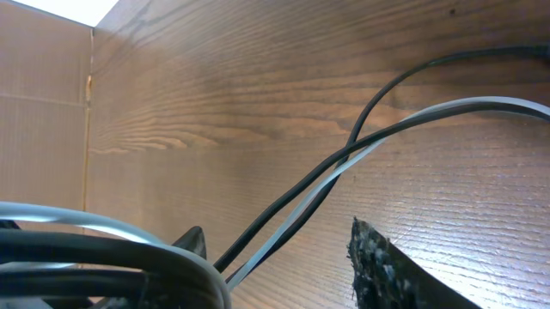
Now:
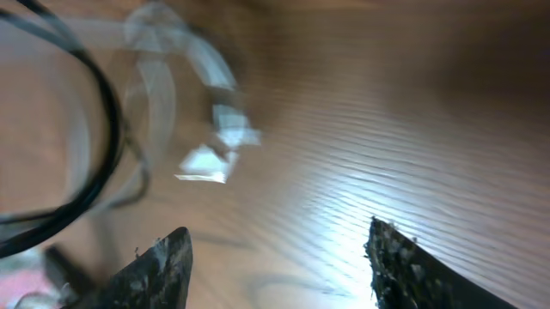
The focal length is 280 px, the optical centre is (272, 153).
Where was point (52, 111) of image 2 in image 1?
[149, 225]
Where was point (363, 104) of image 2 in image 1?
[512, 213]
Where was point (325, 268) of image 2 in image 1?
out of view
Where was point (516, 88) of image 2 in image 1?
out of view
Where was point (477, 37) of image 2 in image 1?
out of view
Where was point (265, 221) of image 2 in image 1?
out of view
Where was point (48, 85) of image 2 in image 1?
[147, 202]
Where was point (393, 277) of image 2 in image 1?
on the gripper
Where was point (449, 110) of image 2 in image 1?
out of view
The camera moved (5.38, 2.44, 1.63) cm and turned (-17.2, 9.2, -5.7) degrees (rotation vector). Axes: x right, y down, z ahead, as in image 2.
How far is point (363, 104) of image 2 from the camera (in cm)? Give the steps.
Same point in image 1: (512, 213)
Lens distortion: small
Without the rotation = (512, 213) rotated by (17.2, -9.2, 5.7) degrees = (436, 144)
Parallax in x = 436 - 363 = 73 px
Pixels from centre = 436 - 272 = 164 px
Depth = (focal length * move right - pixels from centre * move ahead) / parallax = (280 * 5.38 - 164 * 1.63) / 73 = (1506.4 - 267.32) / 73 = 1239.08 / 73 = 17.0 cm
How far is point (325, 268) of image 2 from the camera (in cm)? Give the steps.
Same point in image 1: out of view, so can't triangulate
Estimated depth ≈ 19.4 cm
